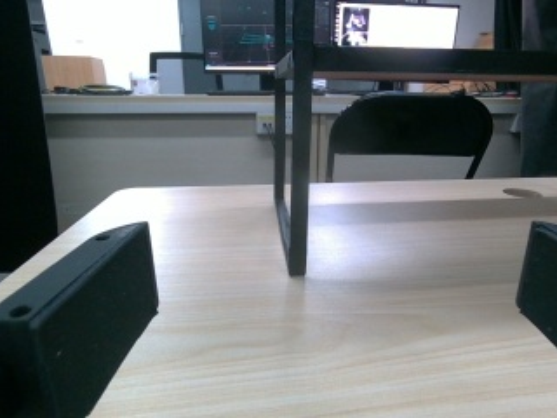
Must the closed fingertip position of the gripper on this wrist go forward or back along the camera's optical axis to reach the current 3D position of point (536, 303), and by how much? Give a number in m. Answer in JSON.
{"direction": "back", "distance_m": 0.028}

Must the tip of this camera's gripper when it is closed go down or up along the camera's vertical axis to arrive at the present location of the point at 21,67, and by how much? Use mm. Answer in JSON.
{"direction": "up", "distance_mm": 438}

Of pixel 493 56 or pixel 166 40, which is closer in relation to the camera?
pixel 493 56

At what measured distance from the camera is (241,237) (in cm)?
48.6

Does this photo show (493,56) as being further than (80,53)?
No

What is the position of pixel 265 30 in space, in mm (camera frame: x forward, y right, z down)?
(1771, -59, -834)

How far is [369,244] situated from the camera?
457 millimetres

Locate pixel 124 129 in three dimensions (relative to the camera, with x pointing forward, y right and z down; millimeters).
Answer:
(1483, -589, -304)

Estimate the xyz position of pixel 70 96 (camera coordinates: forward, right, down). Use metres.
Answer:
(1.427, -0.762, -0.413)

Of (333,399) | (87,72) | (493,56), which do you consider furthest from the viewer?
(87,72)

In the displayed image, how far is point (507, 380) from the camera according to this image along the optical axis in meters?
0.232

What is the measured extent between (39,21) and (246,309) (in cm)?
452.7

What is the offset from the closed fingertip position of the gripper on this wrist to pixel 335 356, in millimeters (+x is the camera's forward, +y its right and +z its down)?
(149, 24, 95)

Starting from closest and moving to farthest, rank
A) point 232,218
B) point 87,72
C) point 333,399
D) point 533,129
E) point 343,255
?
point 333,399, point 343,255, point 232,218, point 533,129, point 87,72

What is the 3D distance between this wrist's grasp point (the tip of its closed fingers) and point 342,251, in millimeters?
335

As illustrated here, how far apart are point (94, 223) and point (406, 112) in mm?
744

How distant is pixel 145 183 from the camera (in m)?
1.554

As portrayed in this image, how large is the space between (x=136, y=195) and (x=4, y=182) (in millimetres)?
776

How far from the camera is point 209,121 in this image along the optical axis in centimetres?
150.2

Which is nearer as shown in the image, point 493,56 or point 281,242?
point 493,56

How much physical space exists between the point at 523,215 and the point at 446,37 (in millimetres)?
1547

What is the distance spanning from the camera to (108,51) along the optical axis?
12.495ft

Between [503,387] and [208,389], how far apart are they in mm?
183

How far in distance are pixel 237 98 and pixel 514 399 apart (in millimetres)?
1417

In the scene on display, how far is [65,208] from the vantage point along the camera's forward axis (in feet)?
5.103

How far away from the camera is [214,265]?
0.409 m

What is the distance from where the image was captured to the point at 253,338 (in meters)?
0.281
